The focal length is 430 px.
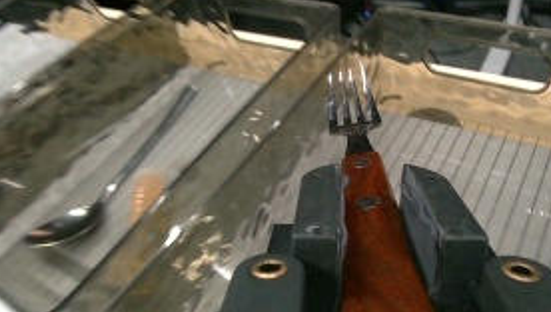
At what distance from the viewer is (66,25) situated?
49.5cm

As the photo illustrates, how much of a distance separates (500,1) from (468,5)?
117mm

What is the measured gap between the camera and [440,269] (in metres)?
0.072

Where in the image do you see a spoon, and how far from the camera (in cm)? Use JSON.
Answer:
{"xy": [104, 199], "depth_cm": 33.2}

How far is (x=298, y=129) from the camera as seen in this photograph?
0.252m

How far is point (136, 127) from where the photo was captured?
382mm

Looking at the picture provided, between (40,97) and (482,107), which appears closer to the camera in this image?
(482,107)

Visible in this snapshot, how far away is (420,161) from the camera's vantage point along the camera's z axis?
0.942ft

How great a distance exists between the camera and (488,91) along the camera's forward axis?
293mm

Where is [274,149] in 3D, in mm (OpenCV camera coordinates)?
(0, -4, 236)

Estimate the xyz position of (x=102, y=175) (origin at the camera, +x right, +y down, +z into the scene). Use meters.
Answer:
(-0.132, 0.015, 0.352)

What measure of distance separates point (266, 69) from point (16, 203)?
0.705ft

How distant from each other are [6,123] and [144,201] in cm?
10.7

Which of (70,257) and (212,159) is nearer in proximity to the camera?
(212,159)

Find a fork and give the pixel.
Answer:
(354, 103)

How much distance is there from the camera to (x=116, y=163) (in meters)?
0.358

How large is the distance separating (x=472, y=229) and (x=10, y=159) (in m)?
0.321

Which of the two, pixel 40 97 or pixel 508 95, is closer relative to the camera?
pixel 508 95

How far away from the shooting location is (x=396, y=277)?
80mm
